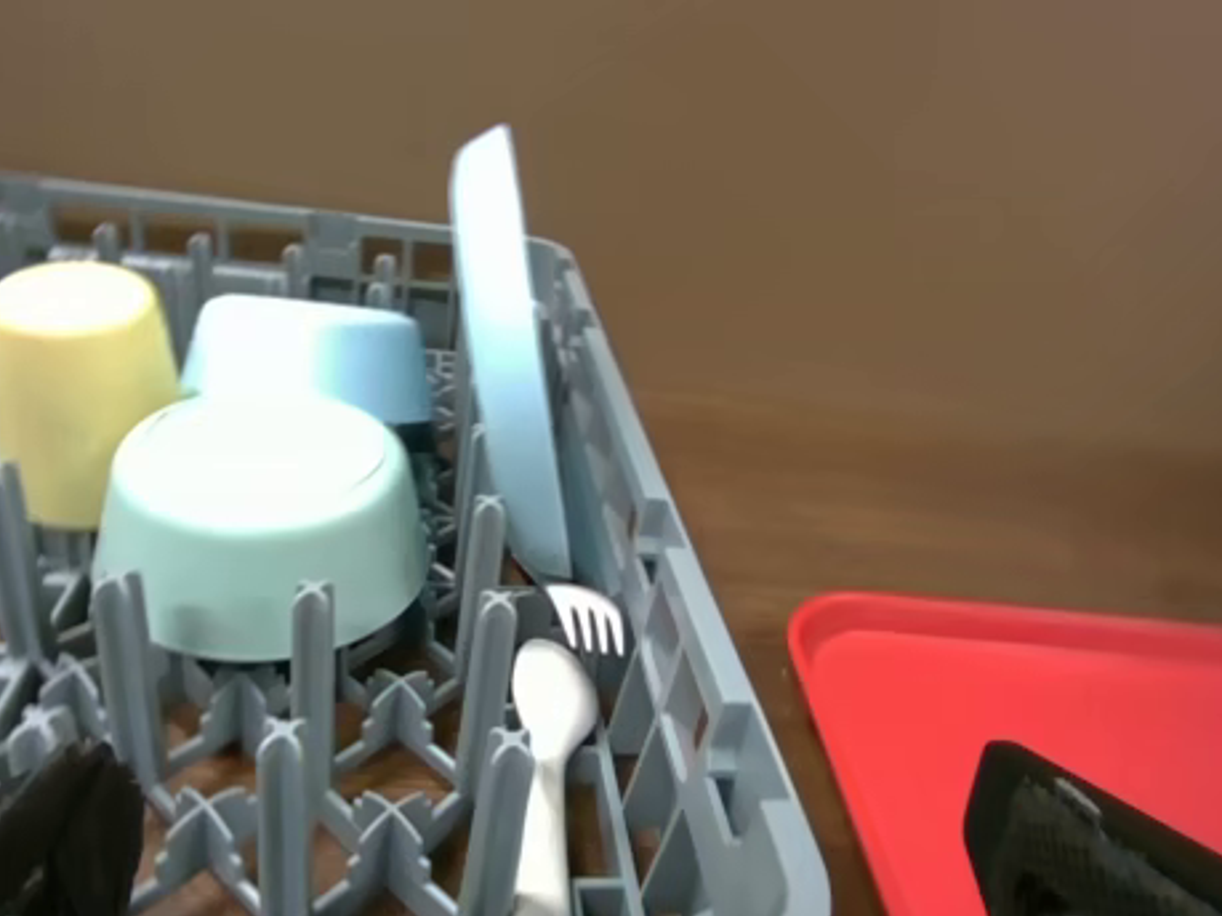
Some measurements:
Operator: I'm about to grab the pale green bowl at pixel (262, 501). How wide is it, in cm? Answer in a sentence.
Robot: For the pale green bowl at pixel (262, 501), the width is 10 cm.
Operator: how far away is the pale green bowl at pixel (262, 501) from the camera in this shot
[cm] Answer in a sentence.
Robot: The pale green bowl at pixel (262, 501) has a depth from the camera of 27 cm.
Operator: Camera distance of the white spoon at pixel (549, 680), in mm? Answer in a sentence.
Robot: In this image, the depth of the white spoon at pixel (549, 680) is roughly 299 mm.
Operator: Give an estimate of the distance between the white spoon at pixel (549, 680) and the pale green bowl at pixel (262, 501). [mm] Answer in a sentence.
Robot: Taking depth into account, the white spoon at pixel (549, 680) and the pale green bowl at pixel (262, 501) are 113 mm apart.
